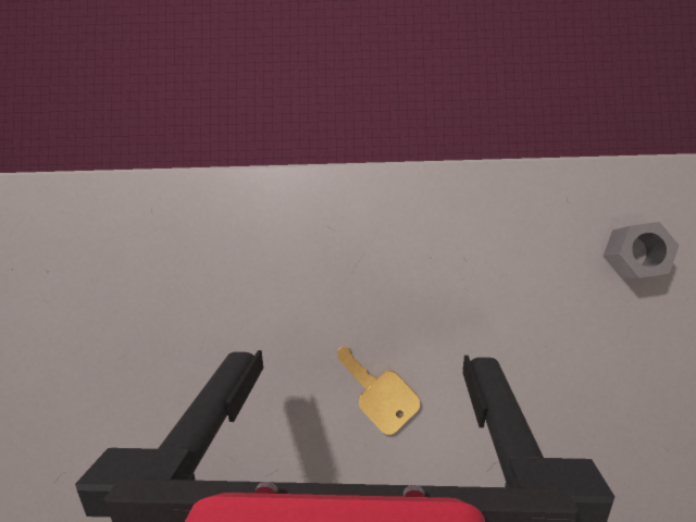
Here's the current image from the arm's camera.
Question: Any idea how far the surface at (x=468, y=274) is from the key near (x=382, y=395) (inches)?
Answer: 3

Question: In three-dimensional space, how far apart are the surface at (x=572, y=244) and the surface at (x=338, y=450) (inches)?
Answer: 6

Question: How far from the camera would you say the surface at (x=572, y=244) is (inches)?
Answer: 7

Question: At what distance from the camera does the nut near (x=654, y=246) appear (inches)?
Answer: 6

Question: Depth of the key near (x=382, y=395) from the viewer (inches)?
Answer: 7

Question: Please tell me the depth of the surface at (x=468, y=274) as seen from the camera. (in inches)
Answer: 7

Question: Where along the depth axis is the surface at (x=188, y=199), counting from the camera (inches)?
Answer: 8

